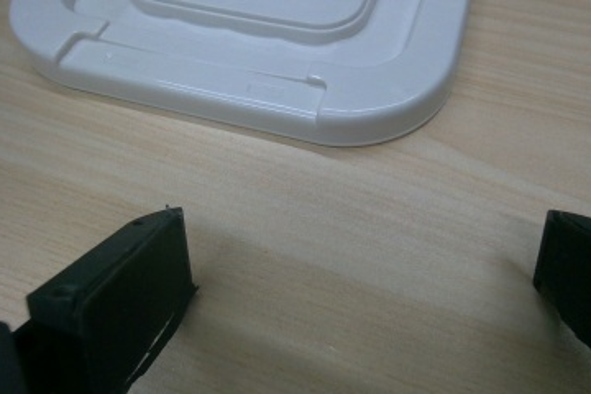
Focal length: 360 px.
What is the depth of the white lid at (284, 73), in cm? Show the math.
Actual span ≈ 14.5 cm
Opposite edges: (41, 73), (452, 73)
Span in pixels = 452 - 41 = 411 px
Distance from the camera = focal length * actual span / span in pixels = 360 * 14.5 / 411 = 12.7 cm
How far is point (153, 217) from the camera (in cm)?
7.5
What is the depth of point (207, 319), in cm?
9.3
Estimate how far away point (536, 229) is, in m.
0.104
